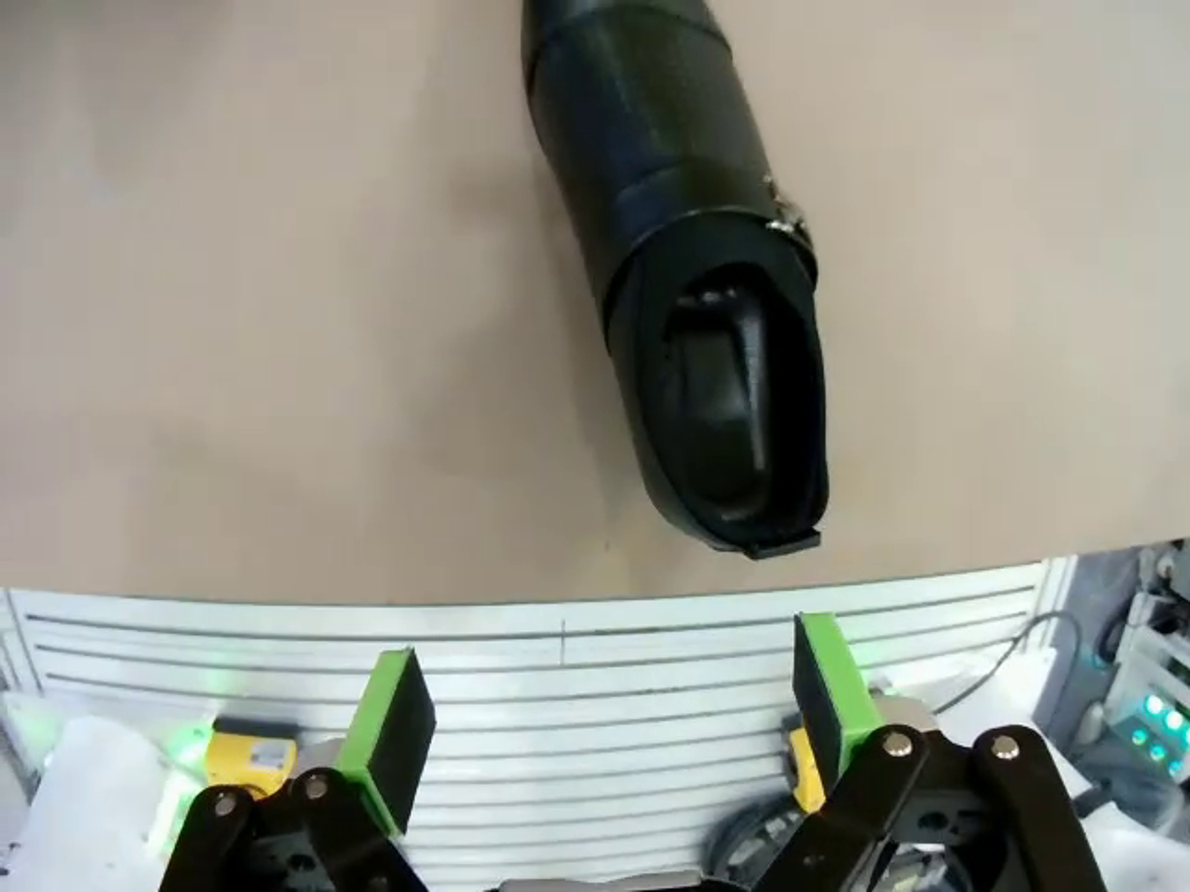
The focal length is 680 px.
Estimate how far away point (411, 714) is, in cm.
13.7
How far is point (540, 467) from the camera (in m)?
0.304
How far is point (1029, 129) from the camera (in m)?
0.290
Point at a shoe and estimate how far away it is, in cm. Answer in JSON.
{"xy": [698, 261], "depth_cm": 19.2}
